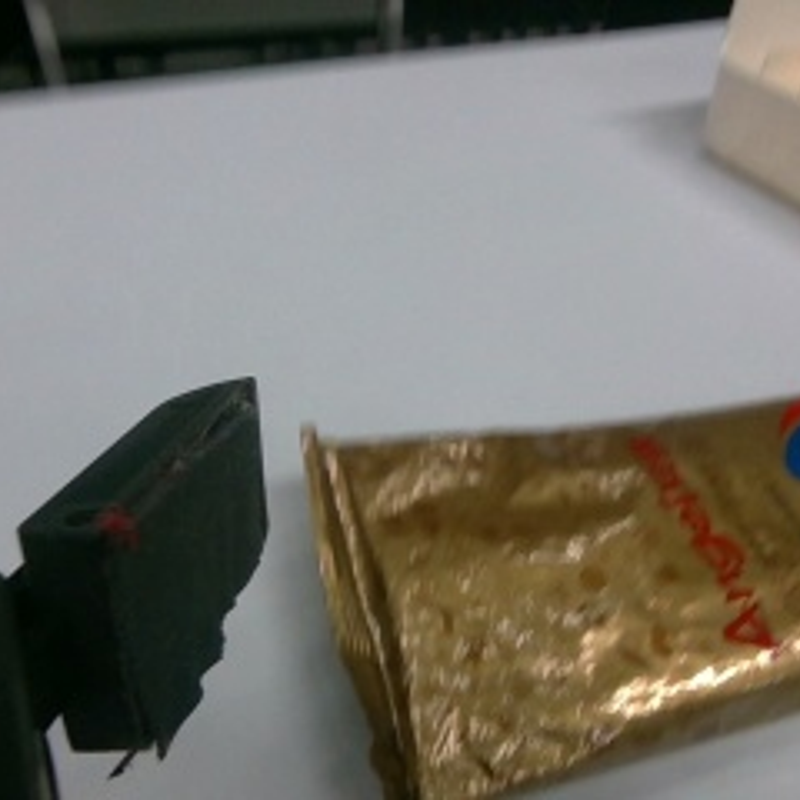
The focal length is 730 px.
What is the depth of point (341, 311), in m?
0.262
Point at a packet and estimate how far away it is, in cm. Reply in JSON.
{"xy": [588, 601], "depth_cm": 15.7}
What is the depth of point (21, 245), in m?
0.269
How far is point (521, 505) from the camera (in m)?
0.175
